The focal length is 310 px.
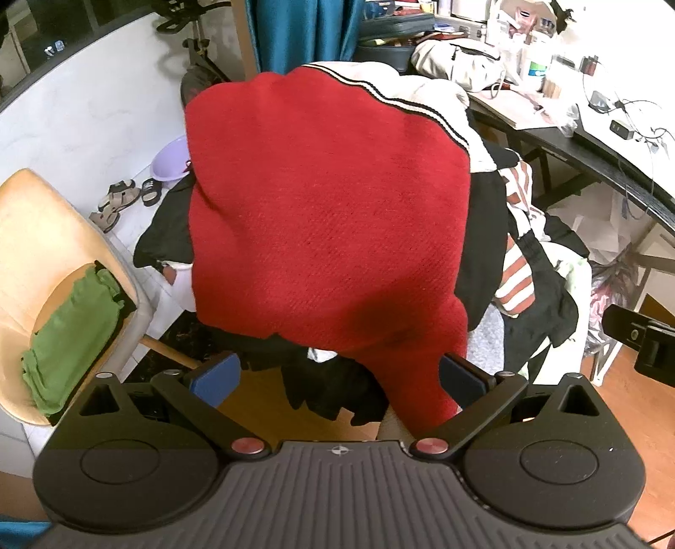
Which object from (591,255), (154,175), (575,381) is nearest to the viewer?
(575,381)

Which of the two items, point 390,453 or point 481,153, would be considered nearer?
point 390,453

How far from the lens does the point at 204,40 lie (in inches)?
44.49

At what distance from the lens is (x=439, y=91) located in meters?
0.356

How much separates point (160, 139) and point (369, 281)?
197.7 centimetres

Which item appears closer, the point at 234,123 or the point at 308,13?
the point at 234,123

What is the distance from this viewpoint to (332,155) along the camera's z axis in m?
0.344

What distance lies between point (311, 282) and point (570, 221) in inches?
29.70

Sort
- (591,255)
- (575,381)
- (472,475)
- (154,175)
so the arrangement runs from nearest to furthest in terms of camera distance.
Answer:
(472,475), (575,381), (591,255), (154,175)

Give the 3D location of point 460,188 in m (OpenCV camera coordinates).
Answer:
(0.142, -0.107, 0.333)

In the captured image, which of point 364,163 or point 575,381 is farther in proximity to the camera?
point 364,163

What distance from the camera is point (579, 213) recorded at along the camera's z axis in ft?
2.119

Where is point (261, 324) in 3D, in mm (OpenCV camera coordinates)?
(-100, 57, 398)

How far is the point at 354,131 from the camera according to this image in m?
0.346

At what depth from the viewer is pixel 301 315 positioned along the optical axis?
15.00 inches

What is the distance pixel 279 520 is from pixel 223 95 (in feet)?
1.681

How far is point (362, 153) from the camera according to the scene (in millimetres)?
339

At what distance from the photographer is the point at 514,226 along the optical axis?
15.65 inches

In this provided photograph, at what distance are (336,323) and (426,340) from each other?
11.3 cm

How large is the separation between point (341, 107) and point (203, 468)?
404 mm

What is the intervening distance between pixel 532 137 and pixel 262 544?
27.71 inches

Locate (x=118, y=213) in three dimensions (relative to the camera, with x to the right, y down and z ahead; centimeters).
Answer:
(-124.4, -38.4, 142.9)

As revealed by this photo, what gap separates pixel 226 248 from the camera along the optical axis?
405 millimetres
